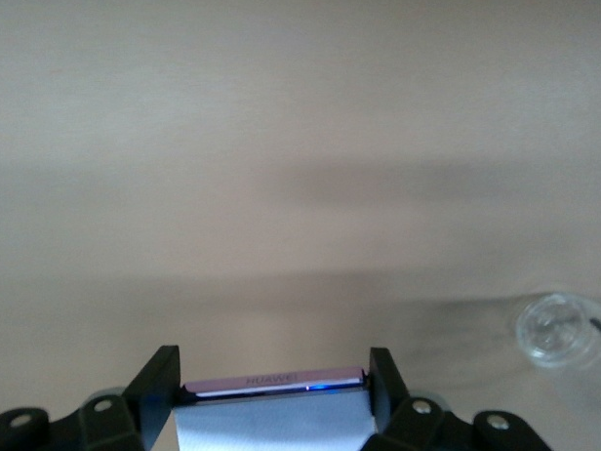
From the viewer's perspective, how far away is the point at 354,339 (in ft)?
0.988

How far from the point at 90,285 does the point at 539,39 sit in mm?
368

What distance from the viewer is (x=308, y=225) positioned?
28.0 centimetres

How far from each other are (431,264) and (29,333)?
0.319 metres

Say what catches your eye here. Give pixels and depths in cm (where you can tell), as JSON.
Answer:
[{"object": "clear plastic cup", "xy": [562, 331]}, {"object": "phone", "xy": [273, 382], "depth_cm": 14.1}]

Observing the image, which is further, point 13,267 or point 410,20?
point 13,267

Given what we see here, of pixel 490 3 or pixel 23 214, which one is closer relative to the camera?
pixel 490 3

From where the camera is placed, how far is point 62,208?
0.274 m

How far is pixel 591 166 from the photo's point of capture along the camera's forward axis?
273mm

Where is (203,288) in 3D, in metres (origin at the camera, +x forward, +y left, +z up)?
(0.290, 0.074, -0.048)

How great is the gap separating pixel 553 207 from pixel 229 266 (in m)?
0.247

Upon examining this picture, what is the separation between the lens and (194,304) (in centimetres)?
29.3

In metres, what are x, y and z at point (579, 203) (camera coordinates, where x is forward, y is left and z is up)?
(0.279, -0.209, 0.016)

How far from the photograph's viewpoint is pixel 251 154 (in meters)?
0.267

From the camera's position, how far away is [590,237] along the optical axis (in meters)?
0.285

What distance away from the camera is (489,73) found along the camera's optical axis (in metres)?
0.258

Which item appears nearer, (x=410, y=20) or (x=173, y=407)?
(x=173, y=407)

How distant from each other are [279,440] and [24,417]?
81 mm
